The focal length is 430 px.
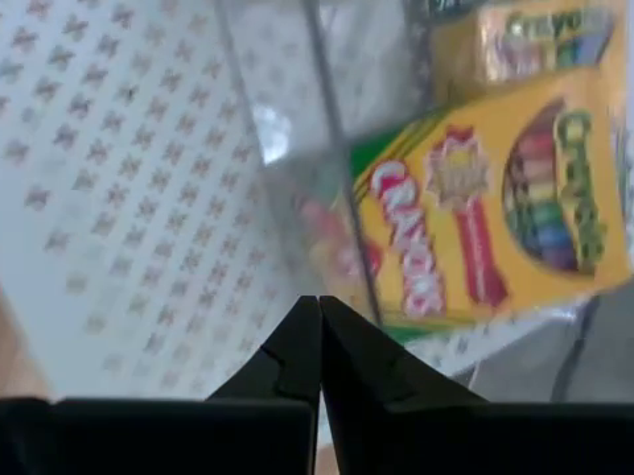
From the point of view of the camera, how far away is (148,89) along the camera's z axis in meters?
0.147

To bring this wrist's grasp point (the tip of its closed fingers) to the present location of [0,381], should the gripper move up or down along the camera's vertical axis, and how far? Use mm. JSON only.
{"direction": "down", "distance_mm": 73}

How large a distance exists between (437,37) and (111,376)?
171 mm

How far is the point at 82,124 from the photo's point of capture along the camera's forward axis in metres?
0.140

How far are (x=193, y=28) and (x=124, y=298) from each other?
0.332ft

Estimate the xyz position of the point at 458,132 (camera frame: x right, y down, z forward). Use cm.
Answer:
(4.4, -3.3, 14.0)

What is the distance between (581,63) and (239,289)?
0.146 m

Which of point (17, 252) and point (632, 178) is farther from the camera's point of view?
point (632, 178)

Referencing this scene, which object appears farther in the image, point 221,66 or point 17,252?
point 221,66

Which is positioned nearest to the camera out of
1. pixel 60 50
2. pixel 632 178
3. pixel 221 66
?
pixel 60 50

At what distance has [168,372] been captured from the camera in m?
0.160

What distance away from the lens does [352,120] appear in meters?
0.157

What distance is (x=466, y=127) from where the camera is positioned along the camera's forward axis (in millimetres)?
141

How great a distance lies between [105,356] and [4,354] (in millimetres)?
163

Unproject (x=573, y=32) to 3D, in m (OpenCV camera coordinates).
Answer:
(0.088, -0.071, 0.157)

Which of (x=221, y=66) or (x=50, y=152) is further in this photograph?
(x=221, y=66)

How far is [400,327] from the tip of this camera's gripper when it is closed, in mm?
51

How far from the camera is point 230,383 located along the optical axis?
62mm

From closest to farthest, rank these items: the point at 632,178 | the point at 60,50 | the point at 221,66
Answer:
the point at 60,50 < the point at 221,66 < the point at 632,178

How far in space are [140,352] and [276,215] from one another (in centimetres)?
7.4

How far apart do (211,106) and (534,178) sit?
11.4 cm

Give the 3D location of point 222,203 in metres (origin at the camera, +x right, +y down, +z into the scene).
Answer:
(-0.036, -0.013, 0.162)

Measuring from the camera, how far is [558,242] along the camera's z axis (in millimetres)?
151

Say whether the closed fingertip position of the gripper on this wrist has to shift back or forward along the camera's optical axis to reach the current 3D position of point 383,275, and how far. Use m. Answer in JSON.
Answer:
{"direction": "forward", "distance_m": 0.035}

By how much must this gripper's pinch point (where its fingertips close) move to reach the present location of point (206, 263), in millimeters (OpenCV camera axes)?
(-43, -10, 52)

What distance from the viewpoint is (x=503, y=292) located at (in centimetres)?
15.2

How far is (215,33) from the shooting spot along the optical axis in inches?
6.09
